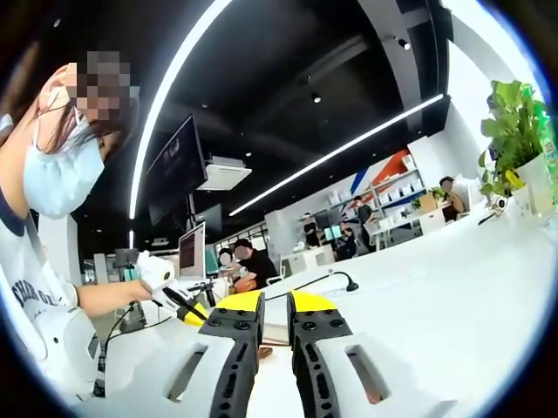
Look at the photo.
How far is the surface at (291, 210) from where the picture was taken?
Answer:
That's 616.6 cm.
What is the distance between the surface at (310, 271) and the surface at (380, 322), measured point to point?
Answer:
The distance is about 85.7 cm.
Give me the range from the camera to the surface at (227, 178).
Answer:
The depth is 356.7 cm.
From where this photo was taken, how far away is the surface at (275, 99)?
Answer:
It's about 254.6 cm away.
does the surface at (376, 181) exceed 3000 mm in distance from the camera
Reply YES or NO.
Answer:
YES
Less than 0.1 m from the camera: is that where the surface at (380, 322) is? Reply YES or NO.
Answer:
NO
